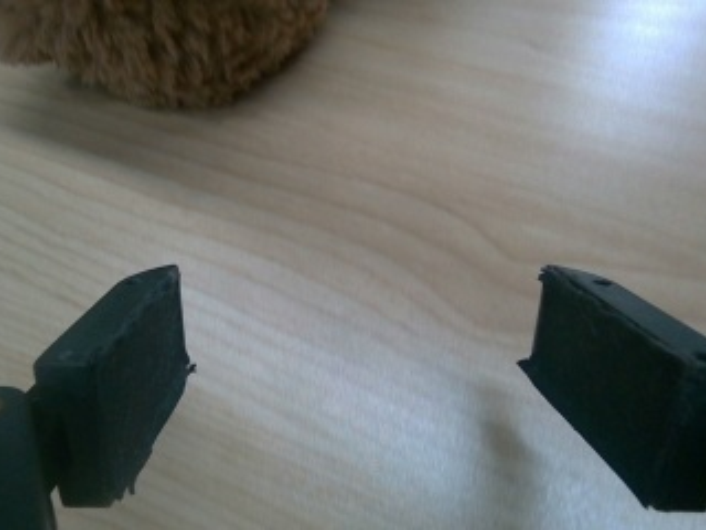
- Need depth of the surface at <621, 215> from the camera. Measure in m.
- ~0.155 meters
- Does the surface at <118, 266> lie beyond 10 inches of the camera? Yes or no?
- No
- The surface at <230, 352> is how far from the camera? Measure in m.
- ~0.132 meters
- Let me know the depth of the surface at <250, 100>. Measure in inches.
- ~7.5 inches
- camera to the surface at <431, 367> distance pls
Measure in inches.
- ~5.1 inches
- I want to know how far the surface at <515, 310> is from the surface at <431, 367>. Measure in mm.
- ~30 millimeters
